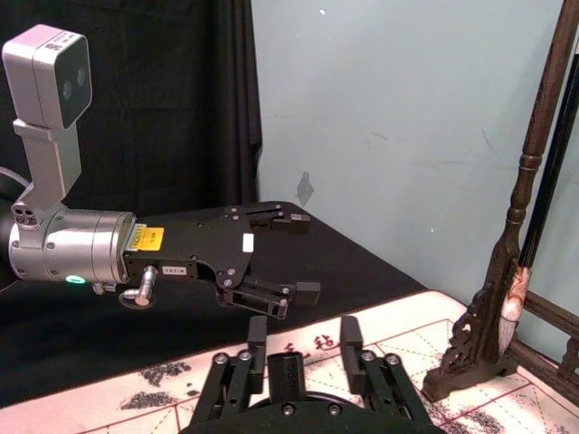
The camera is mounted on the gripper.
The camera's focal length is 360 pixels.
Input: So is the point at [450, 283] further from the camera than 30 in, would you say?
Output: No
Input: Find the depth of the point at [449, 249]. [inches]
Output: Roughly 17.9 in
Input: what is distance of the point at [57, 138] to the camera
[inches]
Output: Roughly 7.9 in
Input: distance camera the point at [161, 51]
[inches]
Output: Roughly 31.0 in
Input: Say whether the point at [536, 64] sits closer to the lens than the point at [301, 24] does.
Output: Yes
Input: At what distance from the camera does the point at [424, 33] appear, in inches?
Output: Roughly 17.3 in
